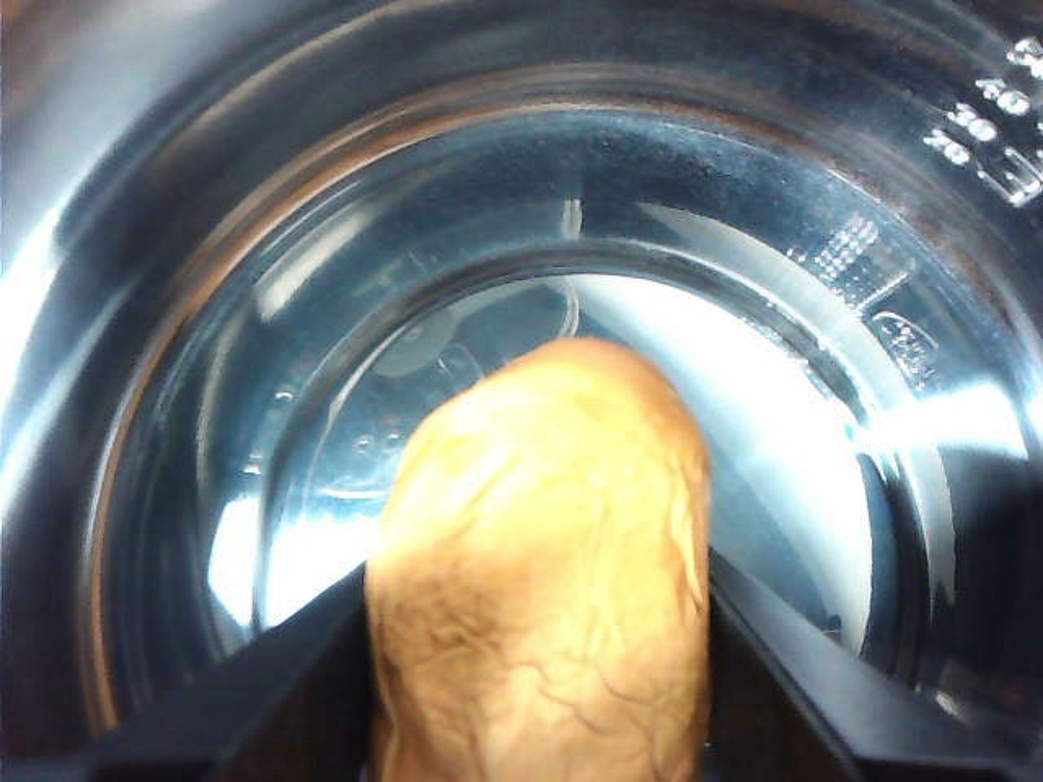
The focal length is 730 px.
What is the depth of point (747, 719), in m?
0.09
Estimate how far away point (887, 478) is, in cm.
15.1
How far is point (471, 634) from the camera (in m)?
0.09
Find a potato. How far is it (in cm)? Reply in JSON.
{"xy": [538, 590], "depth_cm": 8.7}
